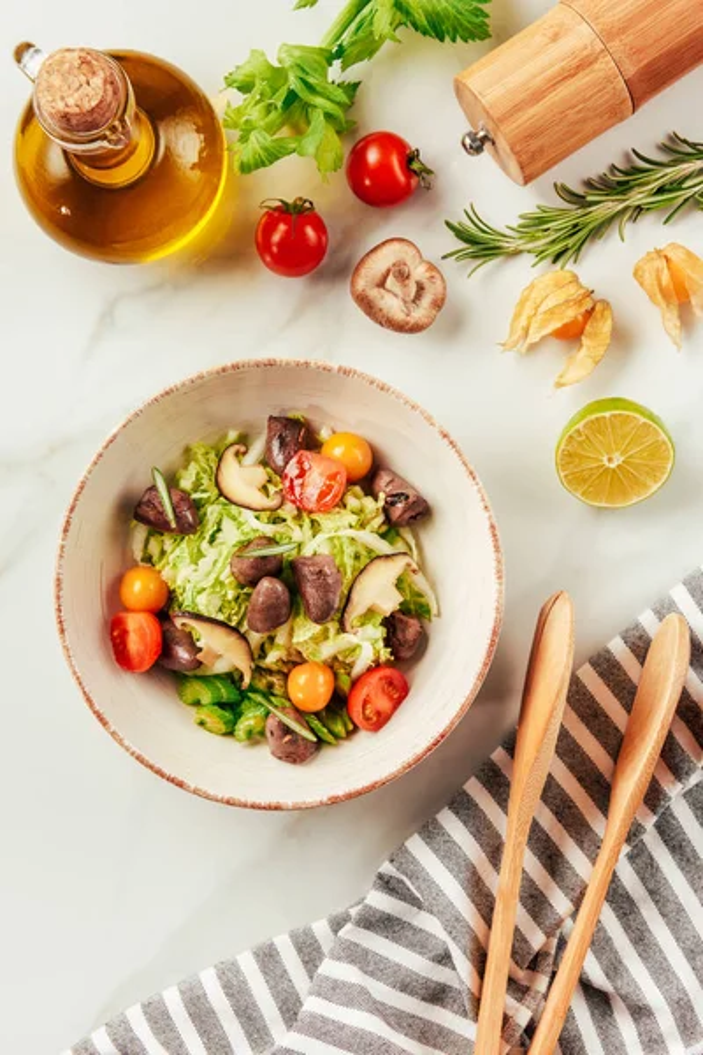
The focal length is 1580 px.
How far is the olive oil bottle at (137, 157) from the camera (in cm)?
73.6
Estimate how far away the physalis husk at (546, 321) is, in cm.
77.2
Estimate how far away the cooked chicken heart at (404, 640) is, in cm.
74.9
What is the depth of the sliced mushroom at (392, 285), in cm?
76.9
